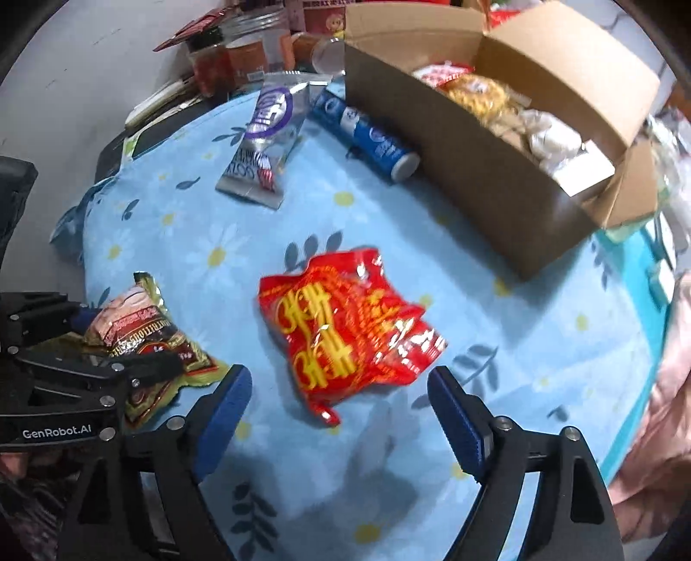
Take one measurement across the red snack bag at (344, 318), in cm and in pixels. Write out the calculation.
Real size ≈ 7.8 cm
Endpoints: (311, 258), (383, 386)
Apparent size = √((383 - 311)² + (386 - 258)²) = 147 px
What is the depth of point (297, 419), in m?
0.143
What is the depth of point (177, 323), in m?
0.163
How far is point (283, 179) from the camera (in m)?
0.199
